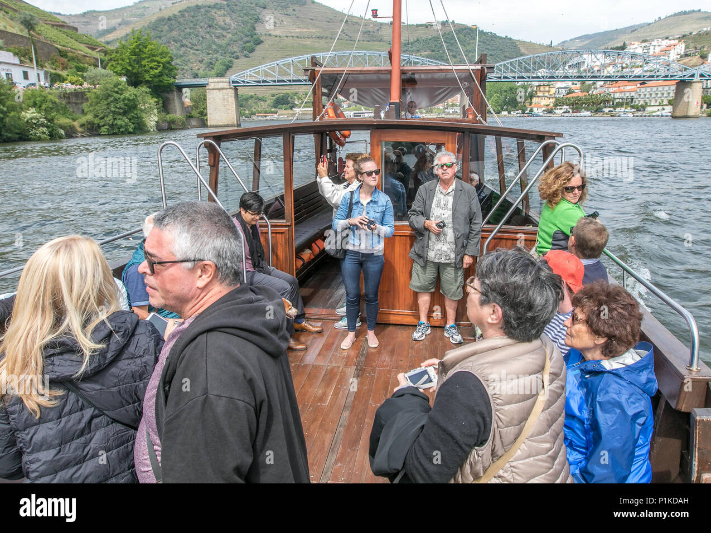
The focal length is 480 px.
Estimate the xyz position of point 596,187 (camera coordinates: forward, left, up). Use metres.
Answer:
(19.51, -9.77, 3.22)

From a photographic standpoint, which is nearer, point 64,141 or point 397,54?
point 397,54

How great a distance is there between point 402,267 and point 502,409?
10.2 ft

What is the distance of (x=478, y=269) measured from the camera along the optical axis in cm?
146

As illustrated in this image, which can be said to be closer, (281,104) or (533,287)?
(533,287)

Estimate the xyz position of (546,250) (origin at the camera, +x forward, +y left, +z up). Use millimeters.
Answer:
(3281, -1305, 109)

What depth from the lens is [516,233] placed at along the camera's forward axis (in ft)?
13.4

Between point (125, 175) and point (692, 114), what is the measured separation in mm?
69537

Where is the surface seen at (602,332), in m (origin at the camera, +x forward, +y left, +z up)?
(1.85, -0.95, -0.25)

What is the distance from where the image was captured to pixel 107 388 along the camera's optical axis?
1449 millimetres

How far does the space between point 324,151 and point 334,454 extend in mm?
4632

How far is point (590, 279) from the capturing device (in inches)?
106

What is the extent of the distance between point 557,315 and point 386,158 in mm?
2312

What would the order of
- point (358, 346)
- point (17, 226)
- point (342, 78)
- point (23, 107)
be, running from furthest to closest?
point (23, 107)
point (17, 226)
point (342, 78)
point (358, 346)

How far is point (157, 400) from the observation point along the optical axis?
1177 mm

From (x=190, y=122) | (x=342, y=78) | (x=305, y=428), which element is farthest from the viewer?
(x=190, y=122)

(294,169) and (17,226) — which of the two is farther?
(17,226)

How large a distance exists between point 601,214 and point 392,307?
12132mm

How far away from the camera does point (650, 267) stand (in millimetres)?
10433

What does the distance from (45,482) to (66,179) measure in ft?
81.9

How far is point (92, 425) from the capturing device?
4.74 ft

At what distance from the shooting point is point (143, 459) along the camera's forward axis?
1.37 m

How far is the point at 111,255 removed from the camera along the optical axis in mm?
12169
